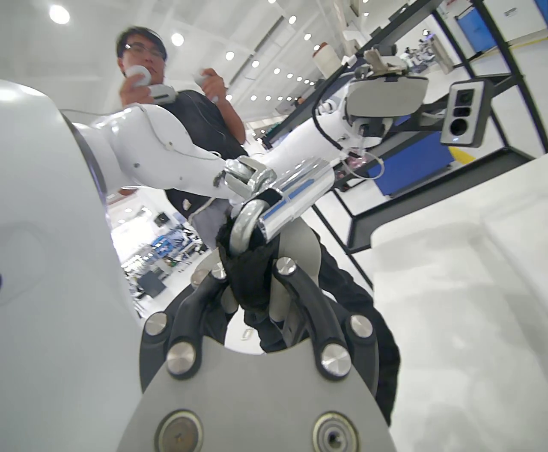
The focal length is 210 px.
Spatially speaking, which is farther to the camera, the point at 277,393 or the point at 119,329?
the point at 119,329

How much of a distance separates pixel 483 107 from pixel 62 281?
391mm

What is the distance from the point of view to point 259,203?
0.272ft

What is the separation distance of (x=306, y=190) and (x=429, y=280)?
43.9cm

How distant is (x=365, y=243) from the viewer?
905 mm

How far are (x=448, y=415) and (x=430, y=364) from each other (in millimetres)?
67

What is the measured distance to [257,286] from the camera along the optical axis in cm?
9.1

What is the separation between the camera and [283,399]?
0.049 metres

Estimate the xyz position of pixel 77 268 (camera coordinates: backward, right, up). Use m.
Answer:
(-0.156, -0.148, -0.042)

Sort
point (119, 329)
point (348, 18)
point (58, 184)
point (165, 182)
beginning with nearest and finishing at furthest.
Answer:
point (58, 184)
point (119, 329)
point (165, 182)
point (348, 18)

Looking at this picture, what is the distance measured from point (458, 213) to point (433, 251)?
0.415 feet

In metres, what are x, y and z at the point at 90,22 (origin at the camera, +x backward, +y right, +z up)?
(-2.208, -2.057, 2.277)

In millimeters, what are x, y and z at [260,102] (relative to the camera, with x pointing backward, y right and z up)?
(-4972, -111, 2741)

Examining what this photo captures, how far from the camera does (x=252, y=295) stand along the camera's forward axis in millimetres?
92

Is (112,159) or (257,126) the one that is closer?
(112,159)

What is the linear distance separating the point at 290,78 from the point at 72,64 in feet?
13.775

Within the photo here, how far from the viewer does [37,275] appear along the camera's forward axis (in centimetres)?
12.9

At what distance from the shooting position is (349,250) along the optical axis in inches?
37.96

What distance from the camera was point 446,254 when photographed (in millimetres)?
396

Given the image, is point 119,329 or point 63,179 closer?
point 63,179

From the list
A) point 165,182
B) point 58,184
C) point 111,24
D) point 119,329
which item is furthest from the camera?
point 111,24

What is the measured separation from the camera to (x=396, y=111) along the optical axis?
16.7 centimetres

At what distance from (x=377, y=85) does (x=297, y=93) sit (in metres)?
5.841
